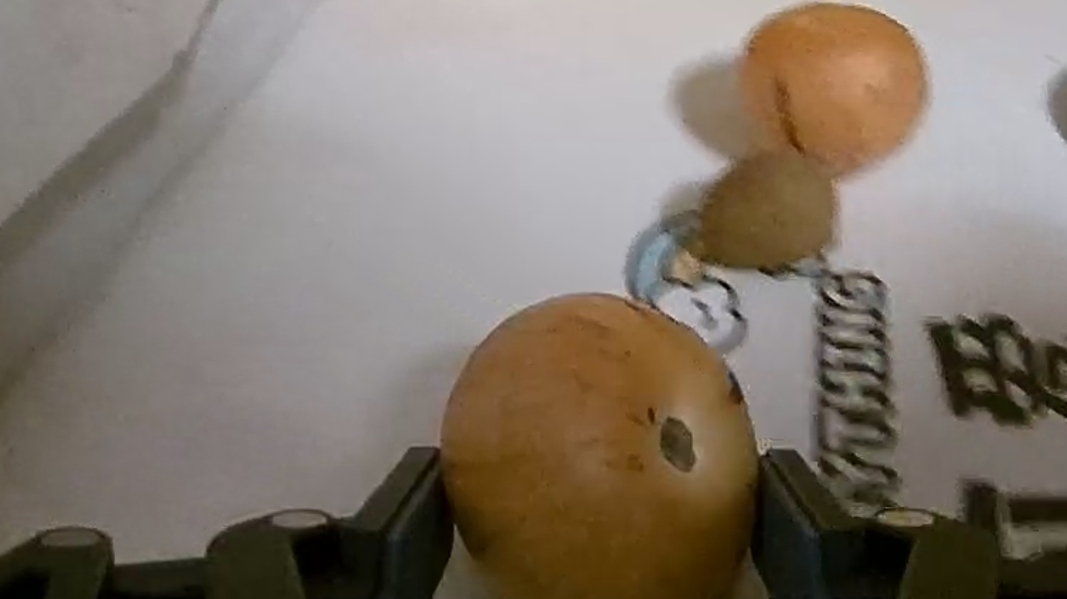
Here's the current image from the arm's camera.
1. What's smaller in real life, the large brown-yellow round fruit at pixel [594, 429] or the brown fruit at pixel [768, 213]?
brown fruit
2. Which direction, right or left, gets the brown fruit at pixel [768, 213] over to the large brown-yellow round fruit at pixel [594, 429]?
left
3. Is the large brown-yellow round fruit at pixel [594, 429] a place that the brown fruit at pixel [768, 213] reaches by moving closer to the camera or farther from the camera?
closer
